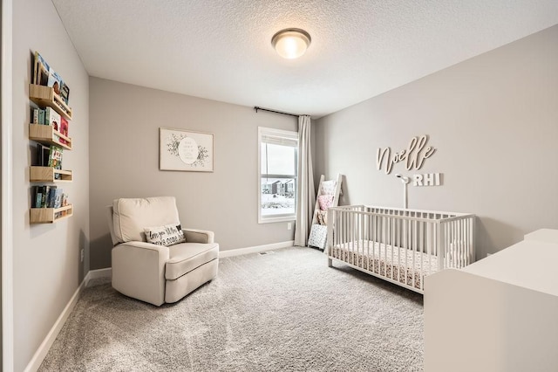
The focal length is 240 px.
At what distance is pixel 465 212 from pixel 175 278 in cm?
287

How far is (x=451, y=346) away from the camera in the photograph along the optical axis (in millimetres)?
500

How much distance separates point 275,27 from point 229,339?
7.68ft

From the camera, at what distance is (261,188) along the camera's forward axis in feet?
12.8

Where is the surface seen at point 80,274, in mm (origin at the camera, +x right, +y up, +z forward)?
(-1965, -877, 2391)

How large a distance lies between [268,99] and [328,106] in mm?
966

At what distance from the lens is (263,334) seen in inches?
67.4

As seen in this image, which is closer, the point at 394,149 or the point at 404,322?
the point at 404,322

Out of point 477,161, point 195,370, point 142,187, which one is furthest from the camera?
point 142,187

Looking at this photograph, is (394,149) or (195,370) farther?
(394,149)

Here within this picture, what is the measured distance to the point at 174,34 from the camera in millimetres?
2014

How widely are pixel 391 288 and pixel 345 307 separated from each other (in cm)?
69

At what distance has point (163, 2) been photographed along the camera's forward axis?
1679mm

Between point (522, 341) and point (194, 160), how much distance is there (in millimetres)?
3381

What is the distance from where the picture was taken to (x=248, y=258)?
136 inches

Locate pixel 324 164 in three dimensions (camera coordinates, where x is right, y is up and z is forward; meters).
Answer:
(0.81, 0.38, 4.27)

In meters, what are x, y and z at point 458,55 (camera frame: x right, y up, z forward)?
(1.72, 1.25, 2.32)

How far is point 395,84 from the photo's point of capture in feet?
9.70

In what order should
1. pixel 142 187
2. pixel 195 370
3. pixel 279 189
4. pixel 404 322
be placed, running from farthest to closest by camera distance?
pixel 279 189 → pixel 142 187 → pixel 404 322 → pixel 195 370

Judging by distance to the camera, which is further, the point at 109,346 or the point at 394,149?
the point at 394,149

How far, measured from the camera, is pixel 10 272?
1111mm

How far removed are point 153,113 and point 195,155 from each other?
28.7 inches

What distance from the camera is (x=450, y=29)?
1.92 m
